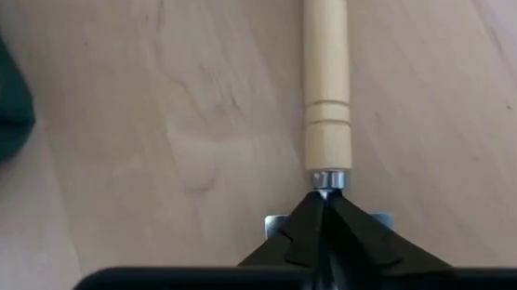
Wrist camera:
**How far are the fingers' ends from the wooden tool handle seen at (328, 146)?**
Around 1 in to the wooden tool handle seen at (328, 146).

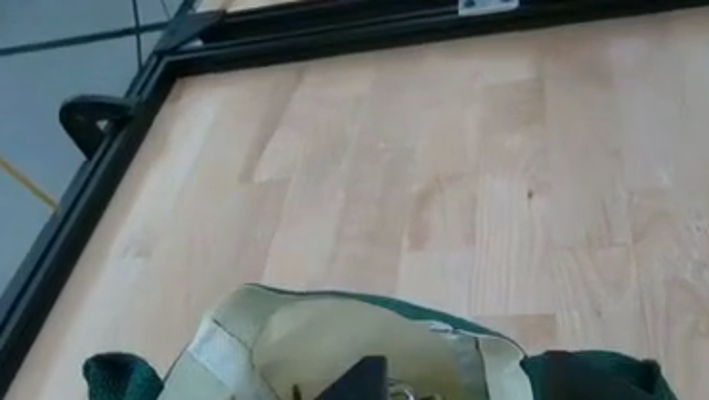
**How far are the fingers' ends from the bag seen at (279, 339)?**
Around 5 in to the bag seen at (279, 339).

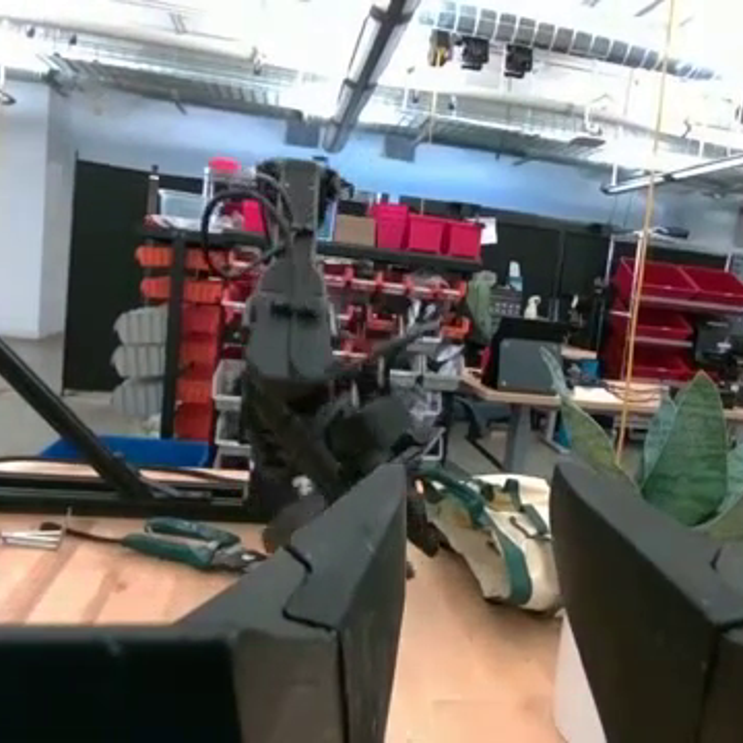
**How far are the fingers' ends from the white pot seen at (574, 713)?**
Around 14 in to the white pot seen at (574, 713).

